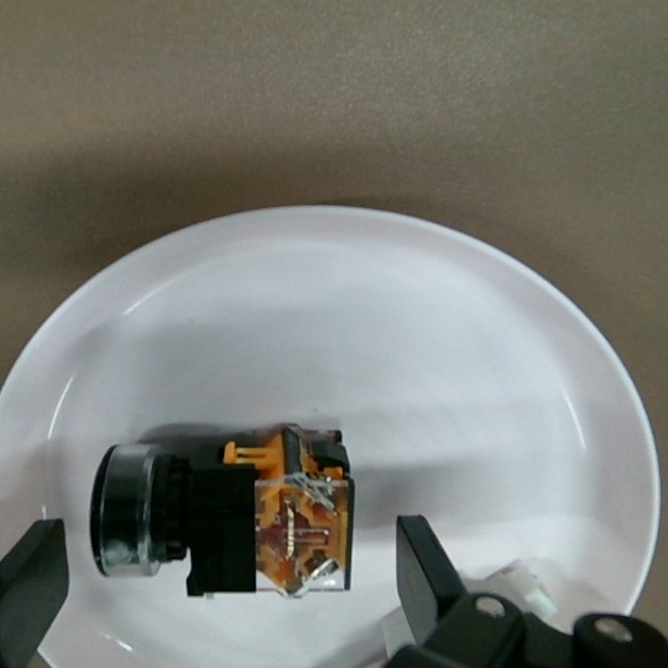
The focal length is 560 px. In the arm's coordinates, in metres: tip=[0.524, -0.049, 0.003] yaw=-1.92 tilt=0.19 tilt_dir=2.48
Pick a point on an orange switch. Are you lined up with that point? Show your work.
Orange switch: pixel (227, 512)
Where the gripper would land: (231, 526)
Error right in the image ≈ 0.001 m
Error up in the image ≈ 0.018 m
Image right, in the arm's axes = (cos(yaw), sin(yaw)) = (cos(-1.92), sin(-1.92)) = (-0.342, -0.940)
Image up, in the arm's axes = (-sin(yaw), cos(yaw)) = (0.940, -0.342)
Move = error right × image right + error up × image up = 0.001 × (-0.342, -0.940) + 0.018 × (0.940, -0.342) = (0.017, -0.007) m
New position = tip + move = (0.524, -0.049) + (0.017, -0.007) = (0.541, -0.056) m
Length of the move = √(0.017² + (-0.007)²) = 0.018 m
Lined up (within 0.02 m)? 0.018 < 0.02, so yes
